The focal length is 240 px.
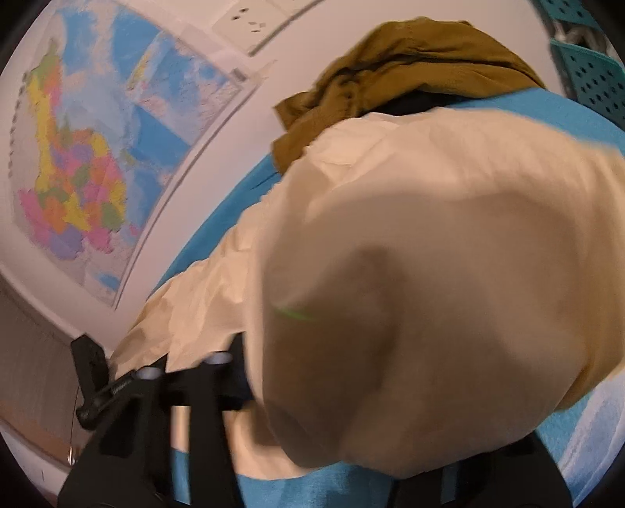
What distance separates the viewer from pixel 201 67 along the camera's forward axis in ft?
0.83

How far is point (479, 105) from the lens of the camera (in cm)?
14.5

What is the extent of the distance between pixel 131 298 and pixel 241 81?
2.359 feet

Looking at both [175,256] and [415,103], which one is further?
[175,256]

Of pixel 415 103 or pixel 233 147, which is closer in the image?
pixel 415 103

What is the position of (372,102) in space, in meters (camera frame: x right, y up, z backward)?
(0.060, 0.154, -0.199)

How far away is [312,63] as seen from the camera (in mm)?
266

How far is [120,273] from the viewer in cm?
54.8

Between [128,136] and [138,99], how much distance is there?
0.250 feet

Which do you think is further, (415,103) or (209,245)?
(209,245)

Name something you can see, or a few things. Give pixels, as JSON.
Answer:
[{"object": "cream garment", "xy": [430, 176]}, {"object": "wall map", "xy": [98, 156]}, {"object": "olive garment", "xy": [410, 59]}]

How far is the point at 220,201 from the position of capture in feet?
1.38

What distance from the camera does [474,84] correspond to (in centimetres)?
14.0

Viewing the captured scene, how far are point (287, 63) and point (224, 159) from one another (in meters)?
0.19

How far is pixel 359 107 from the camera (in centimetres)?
20.6

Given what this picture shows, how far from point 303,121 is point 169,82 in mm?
258

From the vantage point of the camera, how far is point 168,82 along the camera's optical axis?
0.26 metres

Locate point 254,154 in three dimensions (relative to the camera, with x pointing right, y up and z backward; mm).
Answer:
(-94, 168, -365)
